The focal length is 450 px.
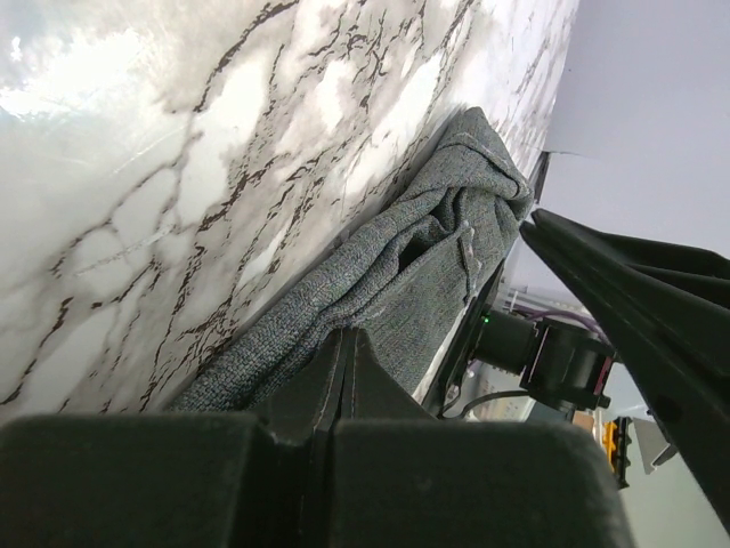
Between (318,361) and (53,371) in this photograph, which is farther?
(318,361)

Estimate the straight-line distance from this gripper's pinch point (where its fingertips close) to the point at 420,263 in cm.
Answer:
3.7

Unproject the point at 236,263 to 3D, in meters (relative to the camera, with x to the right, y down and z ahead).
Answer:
(-0.029, -0.004, 0.100)

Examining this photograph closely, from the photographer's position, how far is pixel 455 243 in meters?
0.184

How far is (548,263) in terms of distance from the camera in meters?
0.170

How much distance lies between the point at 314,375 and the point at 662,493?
2.765 metres

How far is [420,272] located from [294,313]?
64 millimetres

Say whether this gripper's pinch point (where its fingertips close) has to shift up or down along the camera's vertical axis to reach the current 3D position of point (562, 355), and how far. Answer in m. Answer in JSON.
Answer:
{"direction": "down", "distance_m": 0.059}

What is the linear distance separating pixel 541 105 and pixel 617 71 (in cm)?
14.5

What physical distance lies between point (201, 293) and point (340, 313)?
0.162ft

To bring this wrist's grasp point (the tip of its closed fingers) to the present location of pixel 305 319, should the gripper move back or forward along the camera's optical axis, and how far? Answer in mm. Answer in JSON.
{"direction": "back", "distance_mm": 27}

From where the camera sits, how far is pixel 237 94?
0.274 ft

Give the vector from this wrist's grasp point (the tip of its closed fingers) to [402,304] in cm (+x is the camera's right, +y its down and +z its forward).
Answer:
(1.9, -0.9, 1.9)

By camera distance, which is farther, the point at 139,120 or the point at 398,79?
the point at 398,79

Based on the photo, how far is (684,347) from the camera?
13.8 cm

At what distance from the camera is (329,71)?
107mm

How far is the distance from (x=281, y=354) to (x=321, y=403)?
0.119ft

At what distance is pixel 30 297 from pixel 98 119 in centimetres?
2.7

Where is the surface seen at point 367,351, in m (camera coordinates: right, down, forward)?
(0.000, 0.019, 0.117)

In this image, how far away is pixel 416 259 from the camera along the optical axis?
0.161 meters

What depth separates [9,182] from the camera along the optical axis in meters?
0.055

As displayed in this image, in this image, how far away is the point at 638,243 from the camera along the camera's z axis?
0.587 ft

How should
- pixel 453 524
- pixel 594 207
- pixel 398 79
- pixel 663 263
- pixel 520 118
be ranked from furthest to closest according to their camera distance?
pixel 594 207, pixel 520 118, pixel 663 263, pixel 398 79, pixel 453 524

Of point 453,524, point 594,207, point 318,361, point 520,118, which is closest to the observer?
point 453,524

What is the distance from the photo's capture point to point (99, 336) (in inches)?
2.90

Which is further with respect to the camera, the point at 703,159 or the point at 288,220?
the point at 703,159

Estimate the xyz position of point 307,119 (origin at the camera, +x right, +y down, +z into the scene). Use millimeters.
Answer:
(-14, -38, 106)
